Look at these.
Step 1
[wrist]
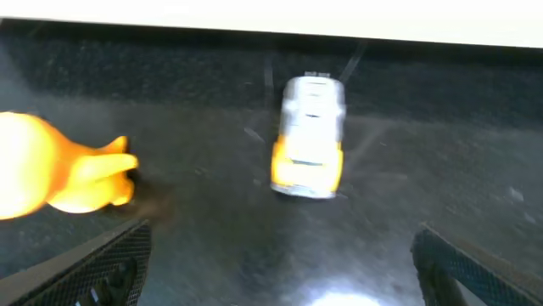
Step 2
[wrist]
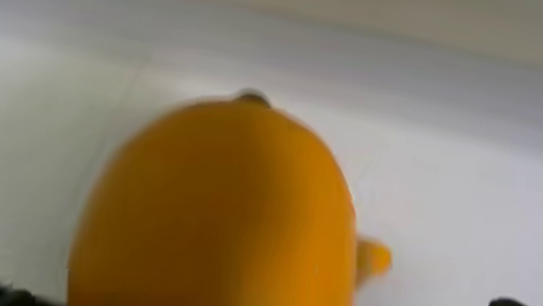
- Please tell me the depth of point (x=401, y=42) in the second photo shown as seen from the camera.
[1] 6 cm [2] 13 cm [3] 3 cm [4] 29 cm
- 4
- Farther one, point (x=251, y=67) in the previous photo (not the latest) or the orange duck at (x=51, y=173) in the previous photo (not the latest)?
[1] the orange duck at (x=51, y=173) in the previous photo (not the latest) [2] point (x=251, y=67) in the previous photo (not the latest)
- 2
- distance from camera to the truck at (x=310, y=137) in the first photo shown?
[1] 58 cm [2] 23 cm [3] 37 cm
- 2
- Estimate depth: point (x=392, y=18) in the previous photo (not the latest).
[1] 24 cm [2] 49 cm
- 1
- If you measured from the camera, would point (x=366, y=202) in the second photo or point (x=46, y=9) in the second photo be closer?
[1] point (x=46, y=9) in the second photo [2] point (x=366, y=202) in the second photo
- 2
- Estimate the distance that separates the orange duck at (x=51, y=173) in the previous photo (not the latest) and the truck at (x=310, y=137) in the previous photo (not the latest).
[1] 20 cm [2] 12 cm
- 1
